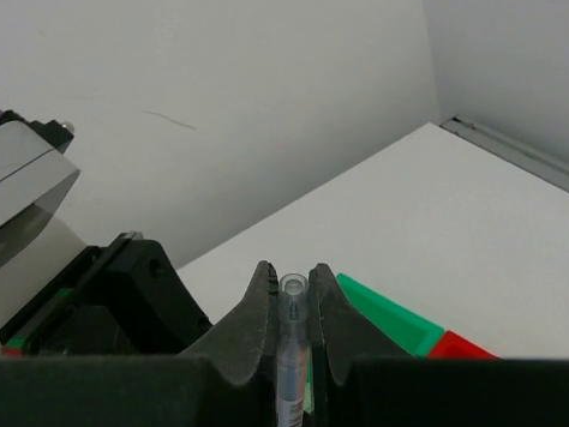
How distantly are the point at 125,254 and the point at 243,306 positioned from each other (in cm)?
8.9

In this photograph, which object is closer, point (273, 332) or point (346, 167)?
point (273, 332)

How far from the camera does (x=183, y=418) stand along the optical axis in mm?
33

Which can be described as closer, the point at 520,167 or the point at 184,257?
the point at 520,167

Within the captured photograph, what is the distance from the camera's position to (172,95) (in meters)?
0.645

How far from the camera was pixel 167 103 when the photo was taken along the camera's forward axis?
2.124 ft

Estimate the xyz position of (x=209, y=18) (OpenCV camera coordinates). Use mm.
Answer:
(-98, -256, 615)

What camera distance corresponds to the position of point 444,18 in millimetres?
698

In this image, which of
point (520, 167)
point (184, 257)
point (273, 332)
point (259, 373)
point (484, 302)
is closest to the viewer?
point (259, 373)

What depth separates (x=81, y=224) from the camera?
68.3 cm

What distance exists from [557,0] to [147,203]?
0.591 m

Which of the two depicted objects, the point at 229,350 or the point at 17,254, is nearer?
the point at 229,350

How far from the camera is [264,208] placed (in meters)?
0.797

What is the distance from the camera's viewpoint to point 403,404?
0.032 meters

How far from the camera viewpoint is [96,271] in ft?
0.562

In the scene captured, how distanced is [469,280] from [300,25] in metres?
0.419

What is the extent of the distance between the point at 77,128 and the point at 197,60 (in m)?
0.181

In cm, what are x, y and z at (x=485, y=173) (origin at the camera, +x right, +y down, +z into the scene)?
(26.4, -5.3, 60.8)

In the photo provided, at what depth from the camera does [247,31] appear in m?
0.644

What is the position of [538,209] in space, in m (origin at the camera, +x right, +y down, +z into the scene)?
(0.294, -0.005, 0.534)

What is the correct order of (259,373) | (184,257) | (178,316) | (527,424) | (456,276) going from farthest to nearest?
(184,257) → (456,276) → (178,316) → (259,373) → (527,424)

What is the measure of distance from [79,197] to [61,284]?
53.9 centimetres

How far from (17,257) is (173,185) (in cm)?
56.5
